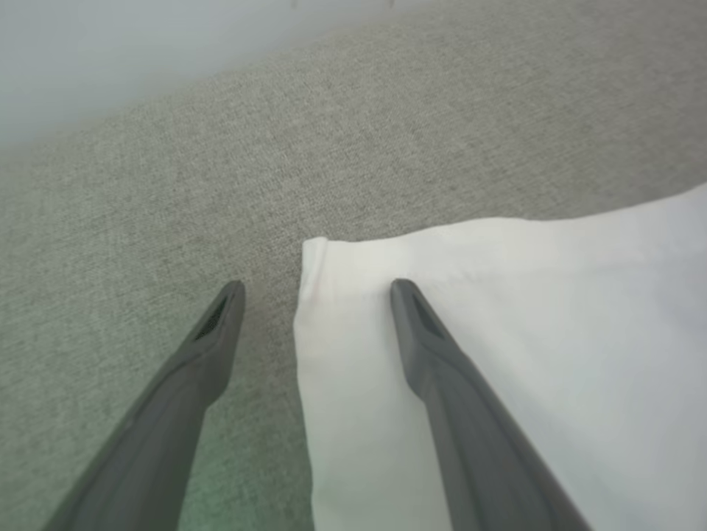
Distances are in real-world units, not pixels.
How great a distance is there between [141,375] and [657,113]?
0.740 ft

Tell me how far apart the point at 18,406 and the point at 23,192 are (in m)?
0.085

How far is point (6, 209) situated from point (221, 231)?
87 mm

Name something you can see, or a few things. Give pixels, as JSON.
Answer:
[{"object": "sleeve", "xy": [542, 331]}]

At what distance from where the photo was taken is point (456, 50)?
17.8cm

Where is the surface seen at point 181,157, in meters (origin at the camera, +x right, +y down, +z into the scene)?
(-0.069, -0.044, 0.139)

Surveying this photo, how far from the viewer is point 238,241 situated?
12.5 cm

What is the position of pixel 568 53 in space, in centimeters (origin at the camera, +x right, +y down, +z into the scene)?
(10.2, -10.1, 18.1)

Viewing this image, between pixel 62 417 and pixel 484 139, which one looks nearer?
pixel 62 417

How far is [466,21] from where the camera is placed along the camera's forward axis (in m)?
0.190

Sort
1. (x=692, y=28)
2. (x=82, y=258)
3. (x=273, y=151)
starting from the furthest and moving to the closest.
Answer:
1. (x=692, y=28)
2. (x=273, y=151)
3. (x=82, y=258)

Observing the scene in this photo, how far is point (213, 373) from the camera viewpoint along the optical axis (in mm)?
79

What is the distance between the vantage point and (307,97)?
0.521ft

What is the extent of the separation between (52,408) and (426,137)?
16.0cm

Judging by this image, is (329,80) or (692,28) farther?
(692,28)

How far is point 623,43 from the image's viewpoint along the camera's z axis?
18.7 centimetres

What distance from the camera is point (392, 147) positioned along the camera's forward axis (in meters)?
0.148

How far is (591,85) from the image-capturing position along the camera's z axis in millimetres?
170
